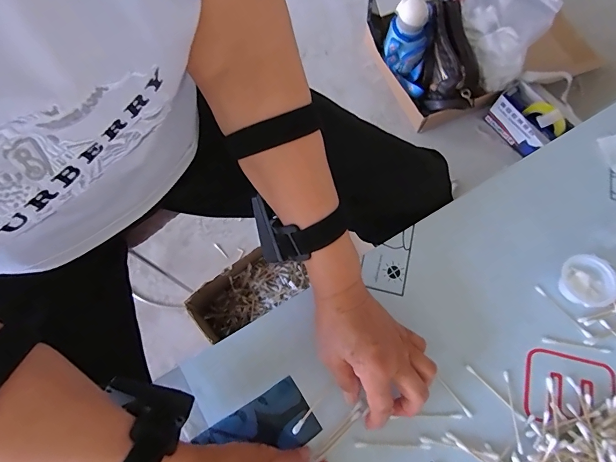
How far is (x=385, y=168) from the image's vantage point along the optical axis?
482mm

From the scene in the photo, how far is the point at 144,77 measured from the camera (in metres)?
0.20

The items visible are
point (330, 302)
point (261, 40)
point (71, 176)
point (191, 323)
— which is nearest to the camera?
point (71, 176)

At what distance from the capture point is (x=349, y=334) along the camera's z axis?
326mm

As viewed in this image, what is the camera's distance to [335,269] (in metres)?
0.33

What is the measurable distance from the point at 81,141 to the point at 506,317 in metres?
0.41

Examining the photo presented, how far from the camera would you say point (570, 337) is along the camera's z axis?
0.39 meters

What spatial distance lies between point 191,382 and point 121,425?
107 mm

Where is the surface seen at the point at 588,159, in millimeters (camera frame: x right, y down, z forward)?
(344, -87, 457)

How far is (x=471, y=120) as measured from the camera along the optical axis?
1009mm

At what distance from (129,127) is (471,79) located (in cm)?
86.0

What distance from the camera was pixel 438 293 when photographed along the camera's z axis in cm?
41.1

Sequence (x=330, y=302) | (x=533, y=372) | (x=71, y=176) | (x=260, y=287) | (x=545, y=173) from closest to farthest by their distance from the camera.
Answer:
(x=71, y=176)
(x=330, y=302)
(x=533, y=372)
(x=545, y=173)
(x=260, y=287)

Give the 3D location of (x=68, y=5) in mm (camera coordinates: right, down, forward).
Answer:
(-94, -89, 156)

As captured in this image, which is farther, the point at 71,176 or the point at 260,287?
the point at 260,287

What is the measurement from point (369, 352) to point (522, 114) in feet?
2.71

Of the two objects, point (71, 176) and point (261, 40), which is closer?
point (71, 176)

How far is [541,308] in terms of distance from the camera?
0.40m

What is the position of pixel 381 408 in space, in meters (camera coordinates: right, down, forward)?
(0.064, 0.151, 0.327)

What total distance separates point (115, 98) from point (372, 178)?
1.154ft

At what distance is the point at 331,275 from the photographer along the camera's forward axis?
33.0 centimetres

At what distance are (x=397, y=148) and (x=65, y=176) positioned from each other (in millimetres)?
360

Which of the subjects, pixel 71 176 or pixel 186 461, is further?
pixel 186 461
